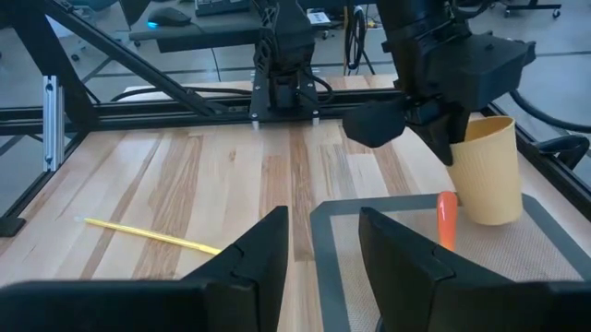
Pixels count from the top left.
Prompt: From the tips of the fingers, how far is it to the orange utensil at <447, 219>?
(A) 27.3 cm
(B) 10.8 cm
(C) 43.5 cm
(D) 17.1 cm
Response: D

